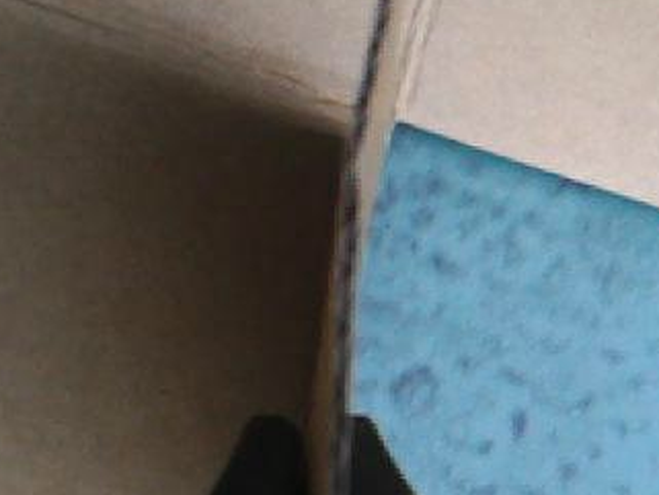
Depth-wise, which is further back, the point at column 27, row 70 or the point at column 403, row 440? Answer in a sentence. Of the point at column 27, row 70 and the point at column 403, row 440, the camera is farther from the point at column 403, row 440.
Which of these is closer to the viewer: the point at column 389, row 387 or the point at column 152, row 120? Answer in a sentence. Out of the point at column 389, row 387 and the point at column 152, row 120, closest to the camera is the point at column 152, row 120.
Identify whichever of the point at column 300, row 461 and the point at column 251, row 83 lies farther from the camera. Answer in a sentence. Of the point at column 300, row 461 and the point at column 251, row 83, the camera is farther from the point at column 251, row 83.
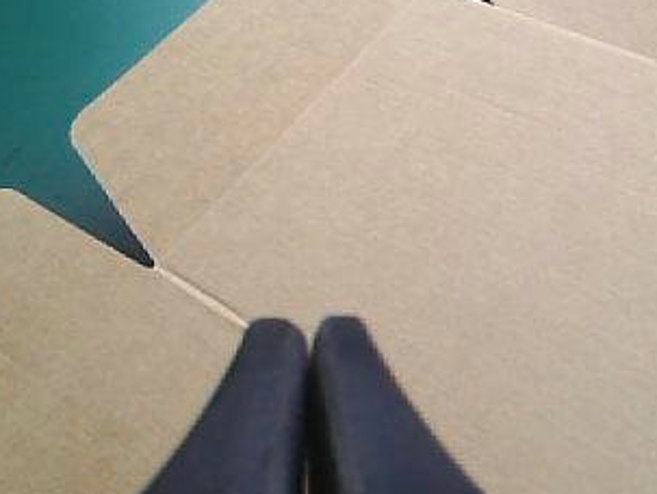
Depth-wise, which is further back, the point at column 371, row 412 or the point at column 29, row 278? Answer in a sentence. Of the point at column 371, row 412 and the point at column 29, row 278, the camera is farther from the point at column 29, row 278.
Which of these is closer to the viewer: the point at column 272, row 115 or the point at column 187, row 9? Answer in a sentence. Out of the point at column 272, row 115 and the point at column 187, row 9, closest to the camera is the point at column 272, row 115.
